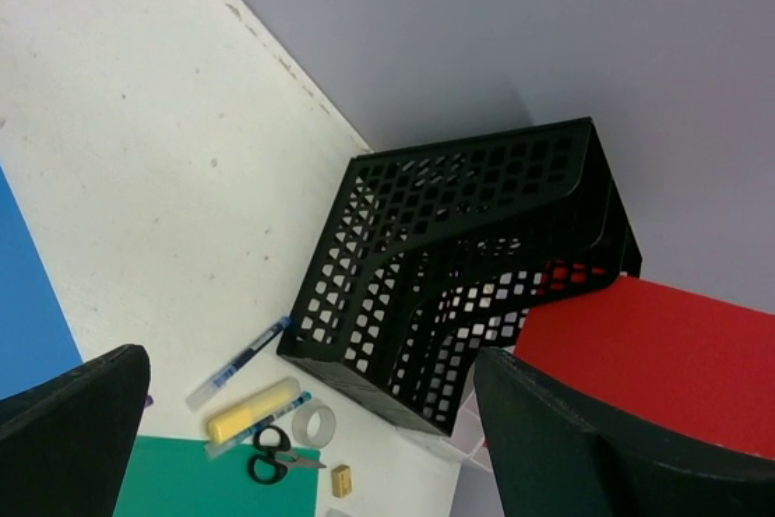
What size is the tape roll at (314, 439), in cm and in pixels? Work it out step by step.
True size ≈ 4.8 cm
Opposite edges: (314, 403), (314, 447)
Size in the image = 447 - 403 = 44 px
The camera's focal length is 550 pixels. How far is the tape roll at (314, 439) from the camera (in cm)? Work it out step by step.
Depth = focal length * true size / size in the image = 550 * 4.8 / 44 = 60.0 cm
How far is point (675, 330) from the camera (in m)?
0.537
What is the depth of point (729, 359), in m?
0.498
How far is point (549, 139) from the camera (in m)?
0.495
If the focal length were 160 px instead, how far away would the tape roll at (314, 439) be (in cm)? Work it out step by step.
Depth = focal length * true size / size in the image = 160 * 4.8 / 44 = 17.5 cm
